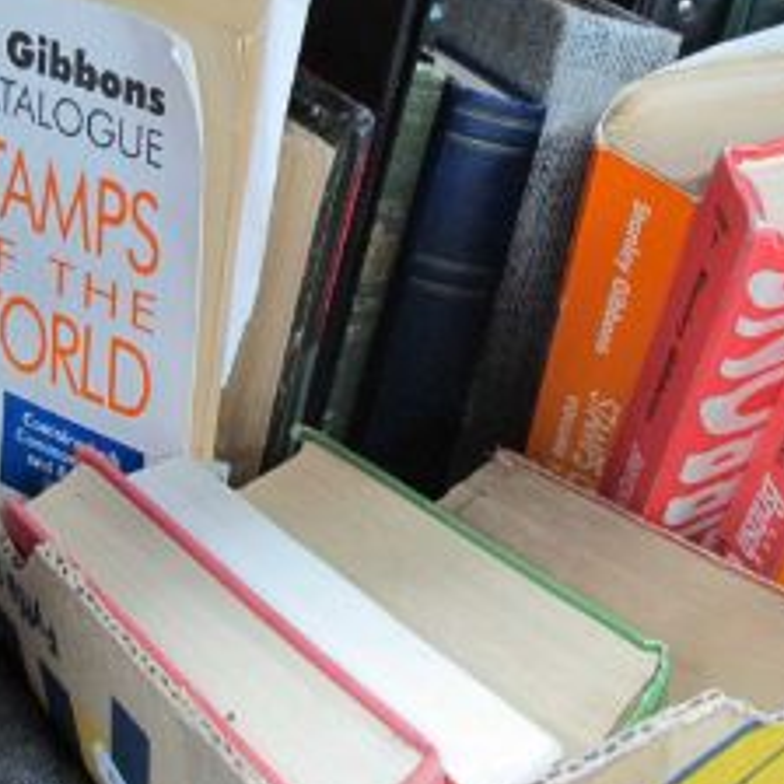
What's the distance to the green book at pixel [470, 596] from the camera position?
67.6 cm
